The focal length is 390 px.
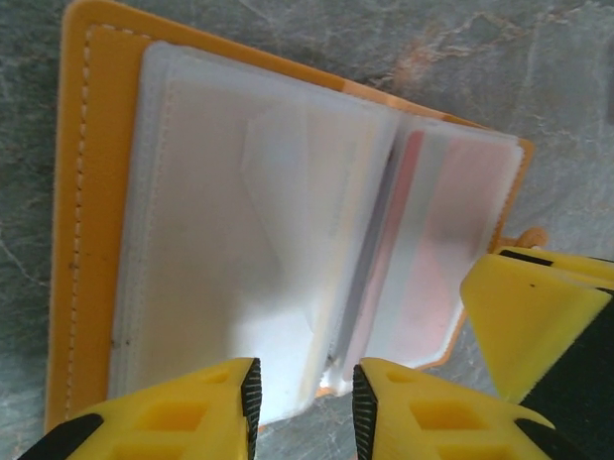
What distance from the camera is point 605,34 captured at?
16.5 cm

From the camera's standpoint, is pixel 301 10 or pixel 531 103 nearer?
pixel 301 10

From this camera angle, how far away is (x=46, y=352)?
0.083 metres

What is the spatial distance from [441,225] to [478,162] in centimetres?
2.4

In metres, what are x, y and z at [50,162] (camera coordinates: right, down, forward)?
(-0.048, -0.013, 0.071)

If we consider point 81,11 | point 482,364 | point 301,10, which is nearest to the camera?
point 81,11

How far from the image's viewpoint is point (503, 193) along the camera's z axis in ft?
0.479

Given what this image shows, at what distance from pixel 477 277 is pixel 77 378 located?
0.351 feet

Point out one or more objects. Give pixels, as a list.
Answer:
- clear pocket leaves [217, 220]

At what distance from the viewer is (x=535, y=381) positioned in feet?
0.300

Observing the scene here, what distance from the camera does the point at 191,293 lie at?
8.7 centimetres

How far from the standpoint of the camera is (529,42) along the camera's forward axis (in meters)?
0.138

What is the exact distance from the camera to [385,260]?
0.121 metres

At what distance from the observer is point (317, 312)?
0.113 meters

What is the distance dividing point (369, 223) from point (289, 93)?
46 millimetres

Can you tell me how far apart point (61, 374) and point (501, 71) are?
0.155m

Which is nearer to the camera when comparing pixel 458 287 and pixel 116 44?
pixel 116 44

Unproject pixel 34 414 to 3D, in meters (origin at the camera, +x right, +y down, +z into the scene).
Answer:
(-0.062, 0.042, 0.087)
